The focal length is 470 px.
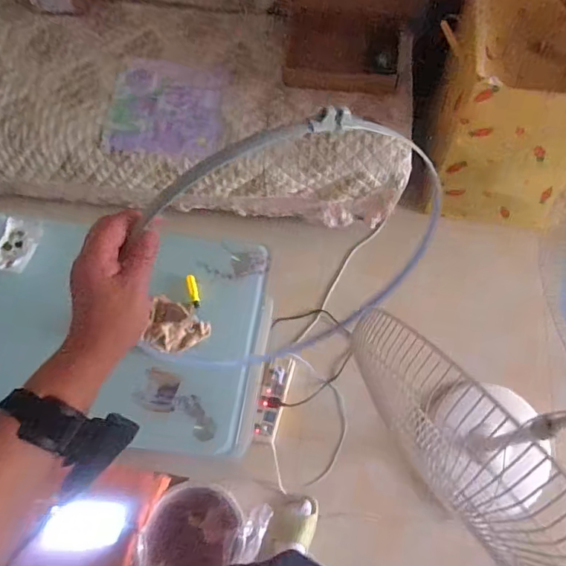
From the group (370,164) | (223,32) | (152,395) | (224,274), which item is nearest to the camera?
(152,395)

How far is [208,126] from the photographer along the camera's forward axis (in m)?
1.53

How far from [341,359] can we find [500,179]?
771 mm

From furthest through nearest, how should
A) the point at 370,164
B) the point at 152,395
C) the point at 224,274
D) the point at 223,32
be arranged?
the point at 223,32, the point at 370,164, the point at 224,274, the point at 152,395

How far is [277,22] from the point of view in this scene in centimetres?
156.0

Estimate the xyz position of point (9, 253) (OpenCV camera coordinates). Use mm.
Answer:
(-674, -72, 1287)

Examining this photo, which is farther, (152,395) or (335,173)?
(335,173)

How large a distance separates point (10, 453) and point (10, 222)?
41.22 inches

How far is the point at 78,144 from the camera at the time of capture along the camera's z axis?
1.56 meters

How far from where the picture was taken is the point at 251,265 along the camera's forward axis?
1.22 m

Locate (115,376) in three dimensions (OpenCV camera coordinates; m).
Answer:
(-0.361, 0.210, 1.091)

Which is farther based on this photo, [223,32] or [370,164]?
[223,32]

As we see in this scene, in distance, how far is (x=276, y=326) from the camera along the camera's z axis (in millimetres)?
1558

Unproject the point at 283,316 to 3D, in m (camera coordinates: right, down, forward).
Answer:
(0.013, 0.118, 1.627)

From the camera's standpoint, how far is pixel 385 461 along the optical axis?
1.44m

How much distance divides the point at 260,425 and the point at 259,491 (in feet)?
0.59

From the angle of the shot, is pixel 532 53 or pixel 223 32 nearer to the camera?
pixel 532 53

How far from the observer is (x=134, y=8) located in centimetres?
169.4

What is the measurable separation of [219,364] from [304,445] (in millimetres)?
490

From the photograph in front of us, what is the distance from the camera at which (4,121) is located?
1.59 meters

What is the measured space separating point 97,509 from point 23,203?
1.16 meters

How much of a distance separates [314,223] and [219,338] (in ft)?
2.20

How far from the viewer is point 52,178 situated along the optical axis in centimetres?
166.9
